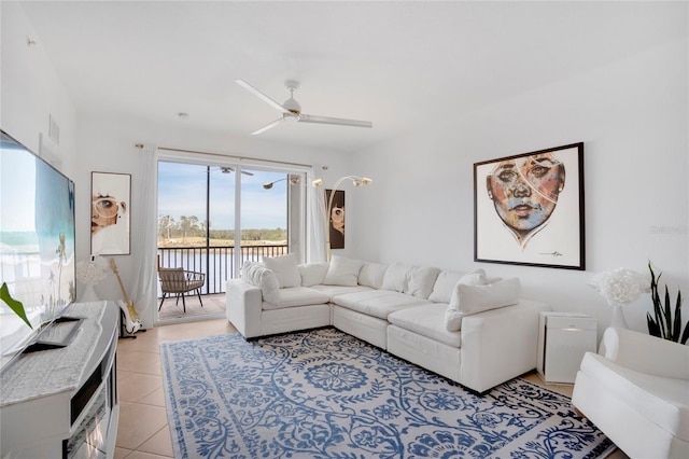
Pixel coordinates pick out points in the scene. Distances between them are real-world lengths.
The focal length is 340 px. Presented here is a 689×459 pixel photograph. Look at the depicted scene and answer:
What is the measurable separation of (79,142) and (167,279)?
2.00 meters

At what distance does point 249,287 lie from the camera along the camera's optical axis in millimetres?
4035

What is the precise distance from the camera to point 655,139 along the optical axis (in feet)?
8.62

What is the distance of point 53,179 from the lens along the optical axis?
1882 mm

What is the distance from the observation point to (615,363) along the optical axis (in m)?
2.10

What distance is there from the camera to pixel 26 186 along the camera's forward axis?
1468 mm

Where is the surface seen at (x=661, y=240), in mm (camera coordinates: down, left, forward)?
(85, -2392, 2592)

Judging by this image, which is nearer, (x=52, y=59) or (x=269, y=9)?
(x=269, y=9)

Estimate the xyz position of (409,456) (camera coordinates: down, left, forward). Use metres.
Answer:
(1.25, -0.36, 1.89)

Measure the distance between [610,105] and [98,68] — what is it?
4.32m

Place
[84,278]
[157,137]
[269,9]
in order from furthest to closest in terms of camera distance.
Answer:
[157,137], [84,278], [269,9]

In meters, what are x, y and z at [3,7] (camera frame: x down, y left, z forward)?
(-1.22, 1.88, 1.89)

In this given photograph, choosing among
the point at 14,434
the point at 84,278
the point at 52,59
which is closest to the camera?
the point at 14,434

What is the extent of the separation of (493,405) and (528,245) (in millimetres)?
1649

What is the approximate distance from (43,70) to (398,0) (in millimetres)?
2690

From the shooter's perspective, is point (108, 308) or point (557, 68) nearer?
point (108, 308)

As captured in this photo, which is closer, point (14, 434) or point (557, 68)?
point (14, 434)

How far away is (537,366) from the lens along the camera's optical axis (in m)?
2.96

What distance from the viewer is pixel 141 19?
7.42 ft

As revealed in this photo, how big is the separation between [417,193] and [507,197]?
1.34 meters

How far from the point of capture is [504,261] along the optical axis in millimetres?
3609

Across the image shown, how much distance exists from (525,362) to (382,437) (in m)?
1.56

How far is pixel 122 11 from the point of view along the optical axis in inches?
85.6
